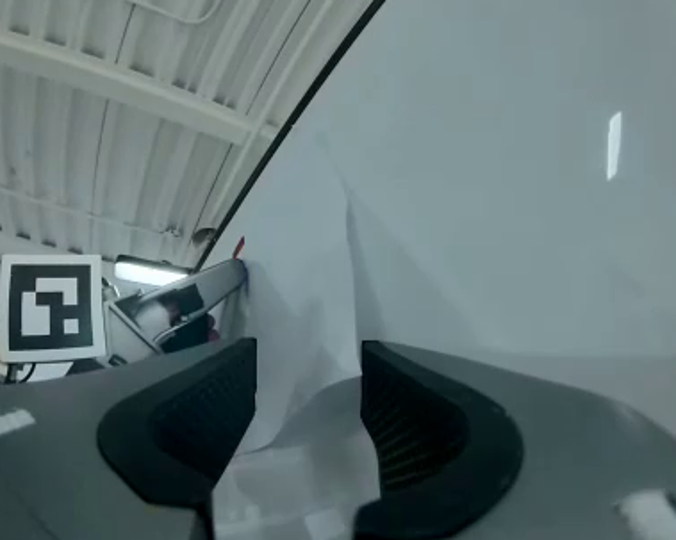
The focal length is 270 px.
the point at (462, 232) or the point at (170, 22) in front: The point at (462, 232)
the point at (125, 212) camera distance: 1475 millimetres
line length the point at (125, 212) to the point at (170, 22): 1268 millimetres
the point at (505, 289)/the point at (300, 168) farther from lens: The point at (300, 168)
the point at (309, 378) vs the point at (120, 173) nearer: The point at (309, 378)
